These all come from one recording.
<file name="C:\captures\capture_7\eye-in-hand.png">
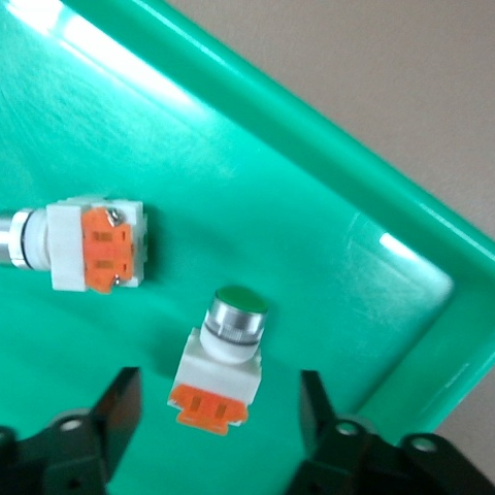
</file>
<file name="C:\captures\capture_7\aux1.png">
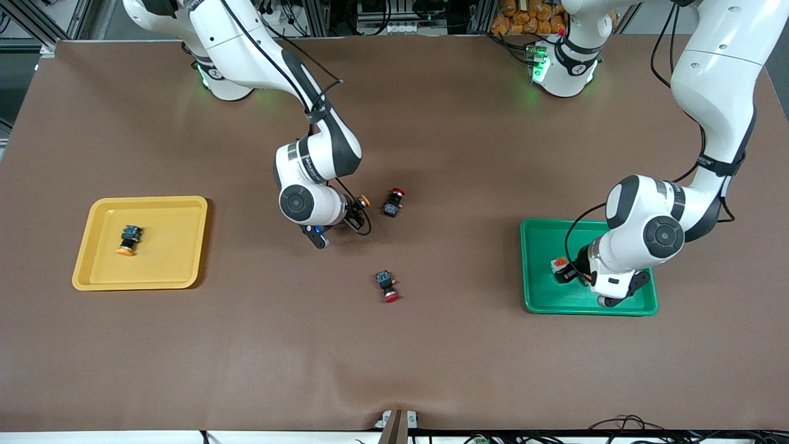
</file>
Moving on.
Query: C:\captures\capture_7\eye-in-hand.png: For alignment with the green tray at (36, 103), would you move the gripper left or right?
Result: Left
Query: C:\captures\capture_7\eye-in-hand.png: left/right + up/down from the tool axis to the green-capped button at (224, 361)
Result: Right: 0.1 centimetres, then up: 1.2 centimetres
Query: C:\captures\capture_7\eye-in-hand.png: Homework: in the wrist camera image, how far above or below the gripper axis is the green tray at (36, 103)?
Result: Up: 12.7 centimetres
